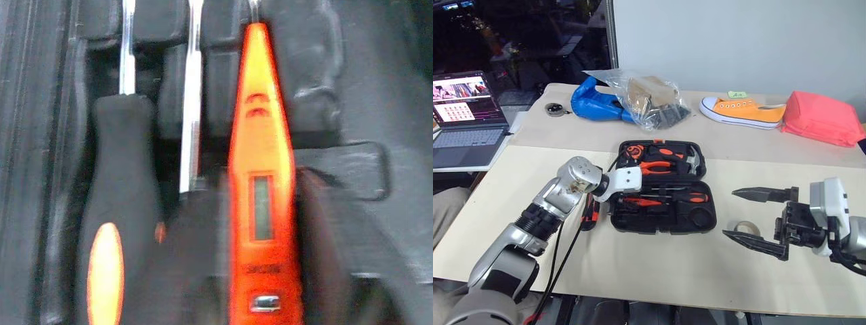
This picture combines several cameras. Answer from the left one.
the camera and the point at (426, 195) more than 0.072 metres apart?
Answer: Yes
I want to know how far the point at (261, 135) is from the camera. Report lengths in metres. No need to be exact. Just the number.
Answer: 0.09
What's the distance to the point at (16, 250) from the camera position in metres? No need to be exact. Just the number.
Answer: 0.09
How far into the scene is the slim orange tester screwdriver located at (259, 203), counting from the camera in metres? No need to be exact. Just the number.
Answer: 0.09
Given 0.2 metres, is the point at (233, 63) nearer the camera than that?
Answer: Yes
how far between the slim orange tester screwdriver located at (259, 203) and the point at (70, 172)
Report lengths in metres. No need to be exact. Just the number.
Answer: 0.05
